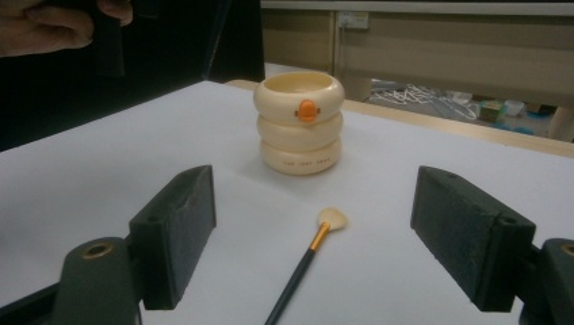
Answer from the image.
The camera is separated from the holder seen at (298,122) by 30.4 cm.
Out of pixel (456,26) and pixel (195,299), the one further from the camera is pixel (456,26).
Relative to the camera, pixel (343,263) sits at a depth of 24.0 cm.
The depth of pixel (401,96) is 232.5 cm.
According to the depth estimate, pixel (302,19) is 173.7 cm from the camera.
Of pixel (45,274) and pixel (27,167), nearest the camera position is pixel (45,274).
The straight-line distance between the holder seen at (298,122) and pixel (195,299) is 18.6 cm.
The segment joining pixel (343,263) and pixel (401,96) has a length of 233.5 cm.
